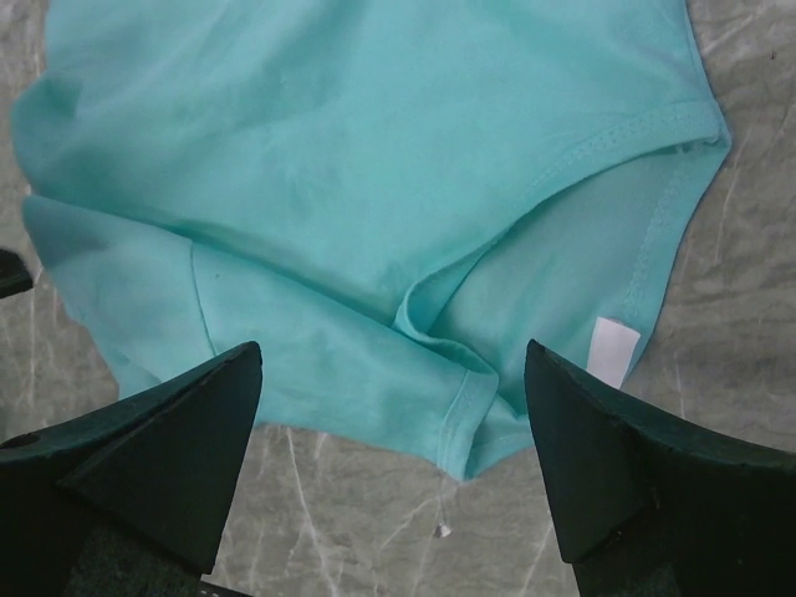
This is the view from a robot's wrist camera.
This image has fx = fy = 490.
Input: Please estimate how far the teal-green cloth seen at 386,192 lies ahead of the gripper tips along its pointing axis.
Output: 11 cm
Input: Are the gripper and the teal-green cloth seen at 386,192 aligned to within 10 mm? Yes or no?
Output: no
